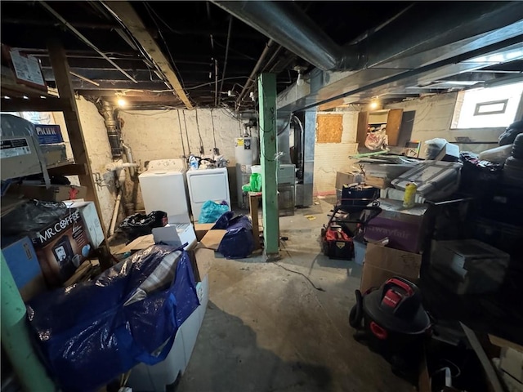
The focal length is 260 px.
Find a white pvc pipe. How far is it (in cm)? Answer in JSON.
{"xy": [115, 214], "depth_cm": 345.8}
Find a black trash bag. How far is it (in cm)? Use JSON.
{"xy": [142, 224], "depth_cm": 263.0}
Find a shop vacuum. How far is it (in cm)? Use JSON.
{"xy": [393, 323], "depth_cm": 155.0}
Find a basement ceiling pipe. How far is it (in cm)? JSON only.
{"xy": [112, 129], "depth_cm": 349.8}
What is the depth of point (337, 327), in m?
1.867
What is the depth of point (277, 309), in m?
2.037
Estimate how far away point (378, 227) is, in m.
2.157
